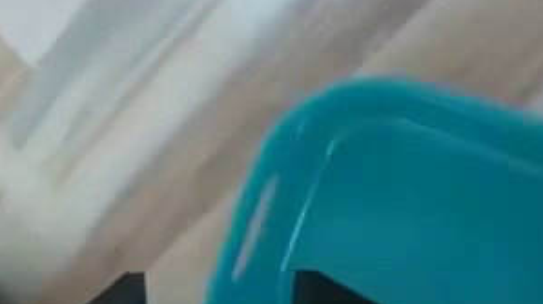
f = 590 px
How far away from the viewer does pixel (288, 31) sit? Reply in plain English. Pixel (288, 31) sits about 21.2 centimeters away.
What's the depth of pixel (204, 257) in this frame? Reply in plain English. About 22.8 centimeters.
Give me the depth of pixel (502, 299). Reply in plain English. Looks like 20.9 centimeters.
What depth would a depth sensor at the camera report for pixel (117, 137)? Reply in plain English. About 22.7 centimeters.
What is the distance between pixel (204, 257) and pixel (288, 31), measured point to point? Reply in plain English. Roughly 9.0 centimeters in a straight line.
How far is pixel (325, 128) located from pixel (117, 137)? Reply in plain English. That's roughly 8.0 centimeters.
